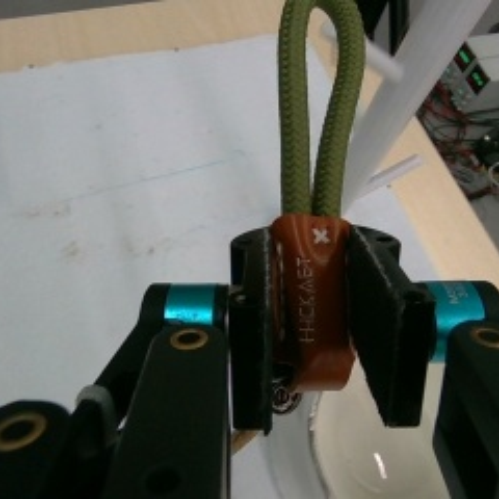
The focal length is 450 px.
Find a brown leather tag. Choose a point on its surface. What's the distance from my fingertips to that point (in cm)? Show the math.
Where the fingertips would meet: at (299, 275), depth ≈ 11.2 cm
Brown leather tag: at (310, 339), depth ≈ 8.7 cm
Ahead = object depth - fingertip depth = 8.7 - 11.2 = -2.5 cm
Right of the fingertips ≈ 0.0 cm
Down from the fingertips ≈ 1.1 cm
Distance = sqrt(ahead^2 + right^2 + down^2) = sqrt((-2.5)^2 + 0.0^2 + 1.1^2) = 2.7 cm
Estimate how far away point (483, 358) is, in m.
0.060
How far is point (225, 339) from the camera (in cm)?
6.5
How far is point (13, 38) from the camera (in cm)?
41.3
